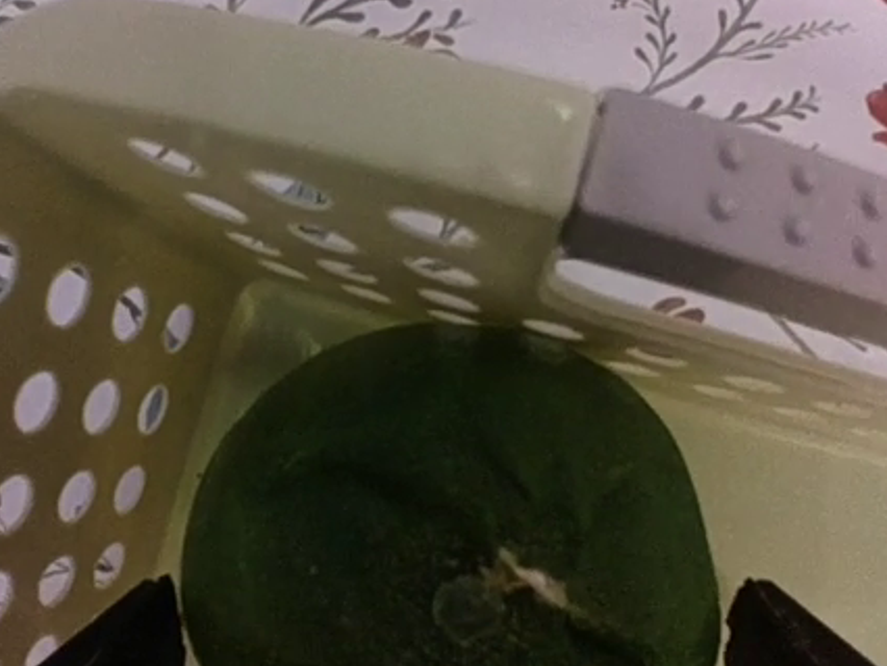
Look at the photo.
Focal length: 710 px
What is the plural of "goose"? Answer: Geese
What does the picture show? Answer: A dark green, squash-like object sits in a pale green plastic basket with a grey handle, on a white cloth with a plant pattern.
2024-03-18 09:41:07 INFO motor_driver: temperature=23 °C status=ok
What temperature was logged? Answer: The logged temperature was 23 °C.
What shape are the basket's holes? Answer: Round or oval
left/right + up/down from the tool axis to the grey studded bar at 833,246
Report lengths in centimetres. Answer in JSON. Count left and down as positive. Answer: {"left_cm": -2.9, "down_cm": -6.7}
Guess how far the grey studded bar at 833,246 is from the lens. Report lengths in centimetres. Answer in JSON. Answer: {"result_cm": 5.0}
